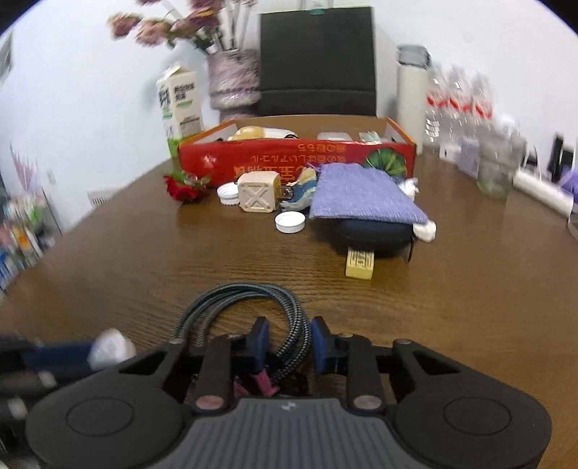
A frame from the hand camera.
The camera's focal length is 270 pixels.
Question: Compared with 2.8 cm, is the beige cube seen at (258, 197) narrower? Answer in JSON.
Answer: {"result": false}

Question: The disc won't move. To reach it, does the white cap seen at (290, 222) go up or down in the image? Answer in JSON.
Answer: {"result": "down"}

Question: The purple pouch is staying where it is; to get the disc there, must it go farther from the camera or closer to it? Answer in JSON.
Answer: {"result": "farther"}

